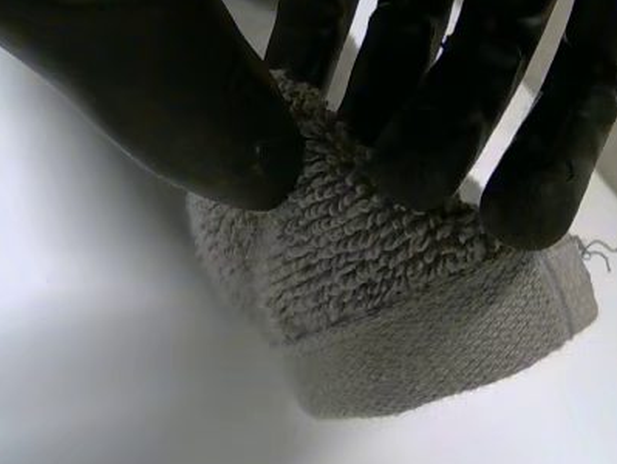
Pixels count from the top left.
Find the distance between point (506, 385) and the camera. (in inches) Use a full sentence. Measured from the camera, point (506, 385) is 11.8 in away.
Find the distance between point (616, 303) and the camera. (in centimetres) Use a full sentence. From the lens, point (616, 303) is about 45.0 cm away.
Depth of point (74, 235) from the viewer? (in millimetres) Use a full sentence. The z-distance from the camera to point (74, 235) is 214 mm.
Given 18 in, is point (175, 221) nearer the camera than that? yep
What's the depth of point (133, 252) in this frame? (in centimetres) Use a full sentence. In this image, the depth of point (133, 252) is roughly 22.2 cm.
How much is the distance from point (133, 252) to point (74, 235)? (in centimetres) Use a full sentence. The 3D distance between point (133, 252) and point (74, 235) comes to 2.1 cm.
